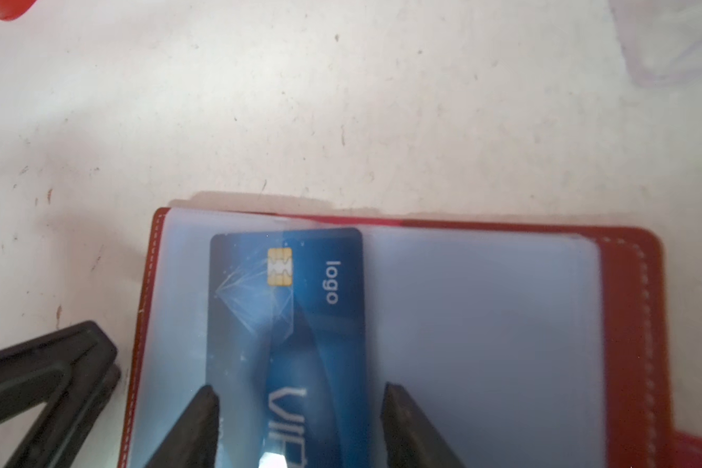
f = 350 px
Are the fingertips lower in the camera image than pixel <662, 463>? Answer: No
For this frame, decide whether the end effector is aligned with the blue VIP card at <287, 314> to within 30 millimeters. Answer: Yes
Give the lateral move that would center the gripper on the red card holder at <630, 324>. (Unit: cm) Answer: right by 7
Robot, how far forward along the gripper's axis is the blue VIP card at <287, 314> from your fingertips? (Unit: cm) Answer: 2
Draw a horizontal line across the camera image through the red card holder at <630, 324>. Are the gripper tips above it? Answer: No
